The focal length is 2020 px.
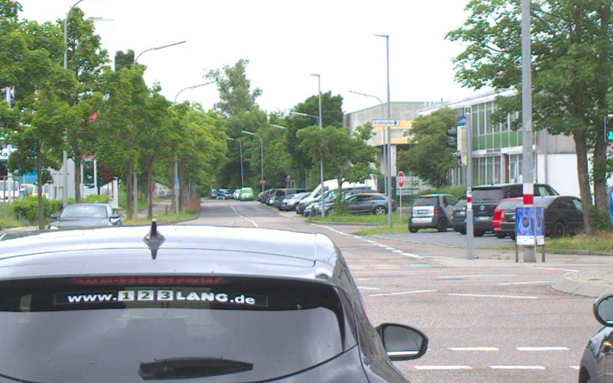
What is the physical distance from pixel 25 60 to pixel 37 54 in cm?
57

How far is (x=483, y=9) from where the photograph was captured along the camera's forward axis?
5713cm

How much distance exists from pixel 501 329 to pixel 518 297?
220 inches

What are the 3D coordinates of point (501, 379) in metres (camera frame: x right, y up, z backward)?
(1.71, -1.64, -17.78)

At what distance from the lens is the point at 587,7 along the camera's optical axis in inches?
2218

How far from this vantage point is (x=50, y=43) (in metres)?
55.9

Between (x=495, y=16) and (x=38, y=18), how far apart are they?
514 inches

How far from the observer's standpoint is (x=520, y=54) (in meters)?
57.5

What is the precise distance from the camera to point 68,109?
6792 cm

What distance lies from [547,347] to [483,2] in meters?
37.0

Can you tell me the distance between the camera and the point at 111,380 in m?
5.32

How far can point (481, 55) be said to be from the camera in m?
59.9

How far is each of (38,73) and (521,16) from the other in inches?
539

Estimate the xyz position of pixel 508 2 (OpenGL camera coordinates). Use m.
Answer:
(5.67, 5.26, -57.00)

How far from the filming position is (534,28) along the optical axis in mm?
57825

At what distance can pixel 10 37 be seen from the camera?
2158 inches

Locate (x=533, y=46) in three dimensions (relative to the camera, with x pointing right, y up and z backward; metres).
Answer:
(6.39, 4.04, -57.23)

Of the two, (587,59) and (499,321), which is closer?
(499,321)

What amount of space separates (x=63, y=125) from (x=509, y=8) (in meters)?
17.5
